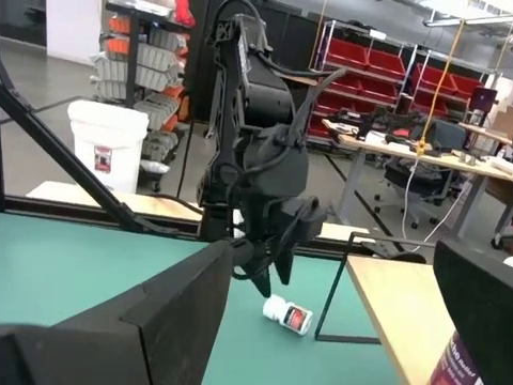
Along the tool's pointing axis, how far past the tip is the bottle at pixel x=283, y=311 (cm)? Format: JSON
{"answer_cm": 30.8}

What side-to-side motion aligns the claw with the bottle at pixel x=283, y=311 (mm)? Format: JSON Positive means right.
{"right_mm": -31}

